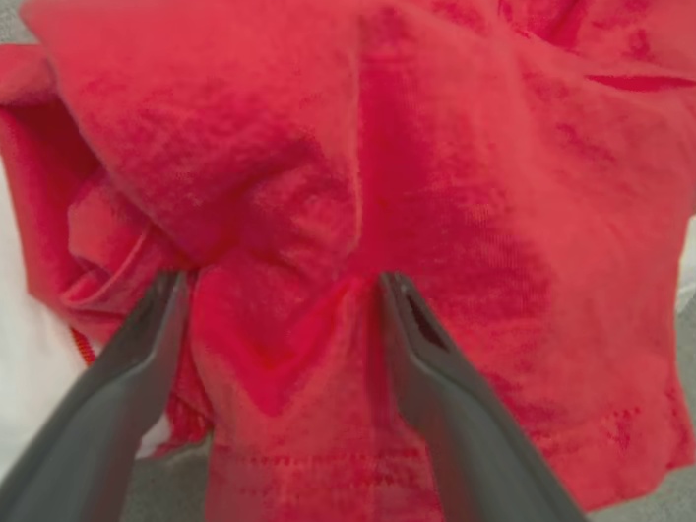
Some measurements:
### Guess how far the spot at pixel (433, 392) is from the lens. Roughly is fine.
~83 millimeters.

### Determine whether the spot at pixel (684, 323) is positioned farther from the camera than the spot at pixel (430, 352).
Yes.

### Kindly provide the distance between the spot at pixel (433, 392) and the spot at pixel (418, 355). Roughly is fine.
~8 millimeters.

